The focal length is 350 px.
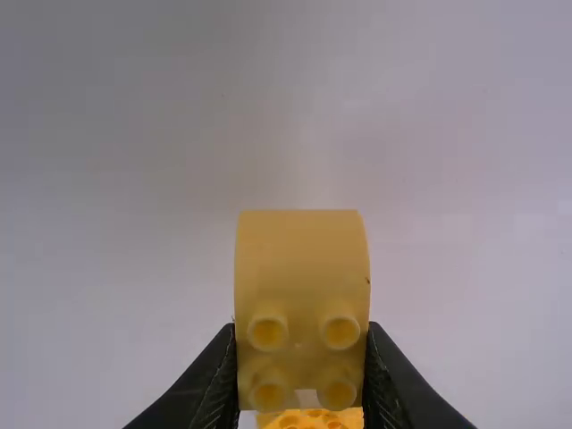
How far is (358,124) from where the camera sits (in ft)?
0.445

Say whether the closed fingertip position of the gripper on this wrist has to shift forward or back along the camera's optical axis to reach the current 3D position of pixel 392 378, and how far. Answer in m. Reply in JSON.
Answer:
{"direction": "back", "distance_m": 0.031}

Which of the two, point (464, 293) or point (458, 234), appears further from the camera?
point (464, 293)

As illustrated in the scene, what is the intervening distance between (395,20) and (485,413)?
0.903ft

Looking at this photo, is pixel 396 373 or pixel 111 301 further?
pixel 111 301

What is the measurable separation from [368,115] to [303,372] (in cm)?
9.6

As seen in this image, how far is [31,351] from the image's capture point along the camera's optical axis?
15.0 cm

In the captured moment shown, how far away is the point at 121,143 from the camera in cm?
12.0

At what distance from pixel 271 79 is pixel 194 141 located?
0.035m

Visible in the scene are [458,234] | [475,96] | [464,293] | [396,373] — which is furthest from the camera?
[464,293]

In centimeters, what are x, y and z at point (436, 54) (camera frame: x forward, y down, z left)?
(13.0, -6.1, -5.4)

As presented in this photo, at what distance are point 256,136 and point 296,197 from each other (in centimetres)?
3.0

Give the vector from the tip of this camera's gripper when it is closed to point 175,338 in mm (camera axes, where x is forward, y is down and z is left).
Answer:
(69, 22, 56)

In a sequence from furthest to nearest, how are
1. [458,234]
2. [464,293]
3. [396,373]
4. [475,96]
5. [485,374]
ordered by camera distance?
[485,374], [464,293], [458,234], [475,96], [396,373]

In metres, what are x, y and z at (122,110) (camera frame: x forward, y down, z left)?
(0.116, -0.036, 0.057)

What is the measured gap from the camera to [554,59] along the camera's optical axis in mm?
141

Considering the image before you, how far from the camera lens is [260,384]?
0.083m

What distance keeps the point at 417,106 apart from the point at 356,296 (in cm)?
8.9

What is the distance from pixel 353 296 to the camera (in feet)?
0.274

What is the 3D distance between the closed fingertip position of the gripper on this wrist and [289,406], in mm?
15

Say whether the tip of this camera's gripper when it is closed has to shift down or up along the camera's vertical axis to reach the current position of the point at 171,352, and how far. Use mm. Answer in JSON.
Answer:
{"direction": "down", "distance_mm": 30}

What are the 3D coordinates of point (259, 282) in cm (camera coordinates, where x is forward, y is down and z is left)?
(8.2, 1.5, 0.8)

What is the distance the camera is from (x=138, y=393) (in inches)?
6.86

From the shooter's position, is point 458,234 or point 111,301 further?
point 458,234

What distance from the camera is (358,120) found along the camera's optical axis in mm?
135

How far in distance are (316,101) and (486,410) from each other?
0.859 ft

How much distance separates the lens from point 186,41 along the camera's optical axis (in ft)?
0.364
